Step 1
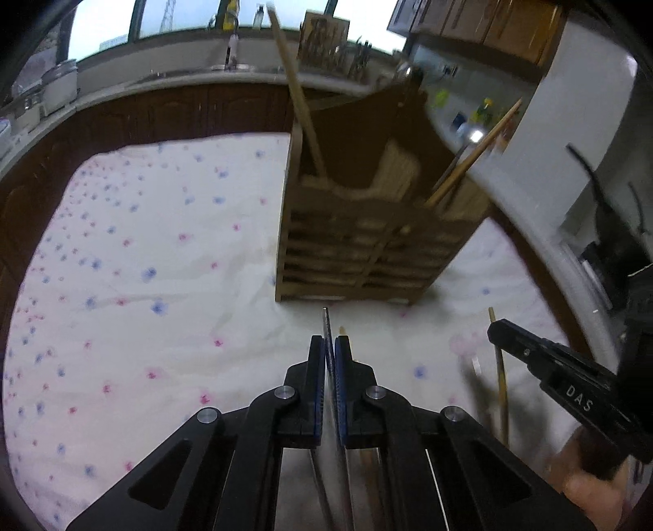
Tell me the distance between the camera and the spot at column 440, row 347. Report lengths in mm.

Somewhere near 261 millimetres.

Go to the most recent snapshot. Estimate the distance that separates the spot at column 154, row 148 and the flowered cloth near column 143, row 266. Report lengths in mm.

About 288 millimetres, straight-line.

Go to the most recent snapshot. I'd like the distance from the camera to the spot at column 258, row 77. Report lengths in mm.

The camera is 837 millimetres from the spot at column 258, row 77.

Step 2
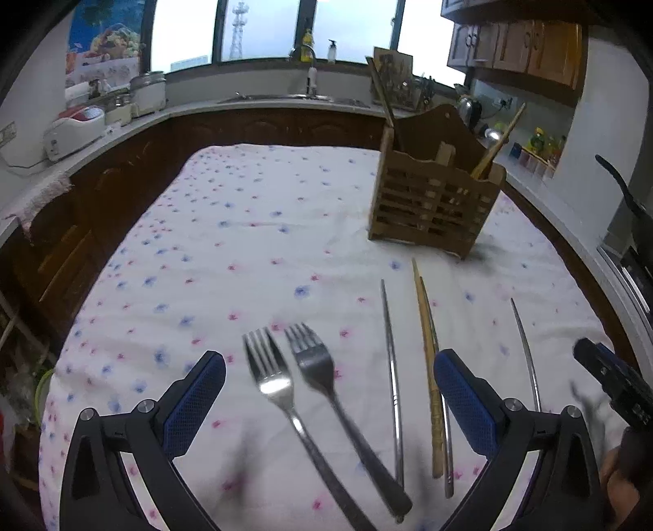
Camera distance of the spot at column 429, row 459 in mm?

It's 172 millimetres away.

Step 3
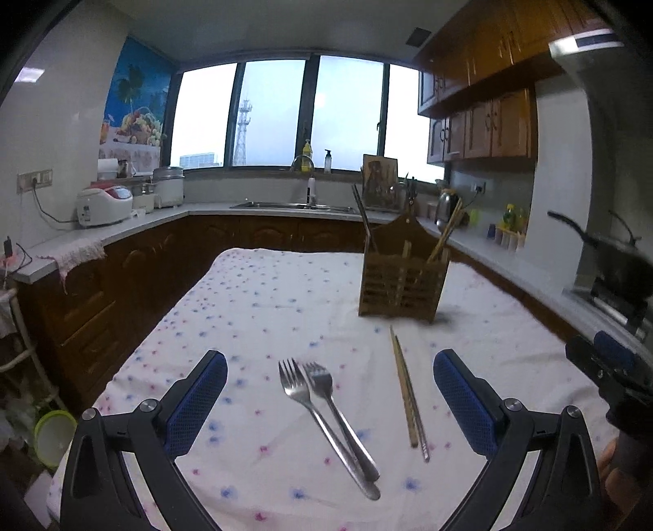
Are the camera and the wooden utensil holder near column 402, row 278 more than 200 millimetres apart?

yes

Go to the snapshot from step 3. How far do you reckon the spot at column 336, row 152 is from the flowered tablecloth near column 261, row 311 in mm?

It comes to 1961 millimetres.

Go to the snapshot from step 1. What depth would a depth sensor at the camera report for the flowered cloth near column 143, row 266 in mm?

216 millimetres, roughly.

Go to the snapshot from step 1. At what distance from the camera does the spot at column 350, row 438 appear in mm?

63 millimetres or so.

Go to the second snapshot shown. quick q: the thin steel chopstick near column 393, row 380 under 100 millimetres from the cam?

no

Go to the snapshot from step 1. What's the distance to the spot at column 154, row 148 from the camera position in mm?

Close to 346 millimetres.

